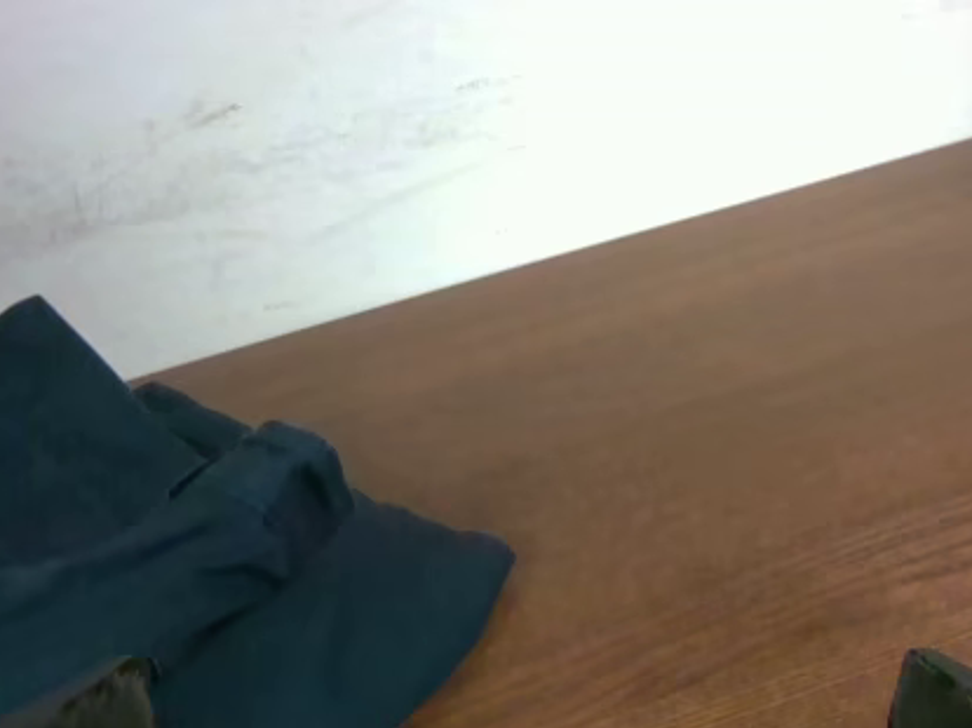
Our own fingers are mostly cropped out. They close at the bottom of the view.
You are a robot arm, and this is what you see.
finger-to-cloth at (43, 524) gap (metres) ... 0.255
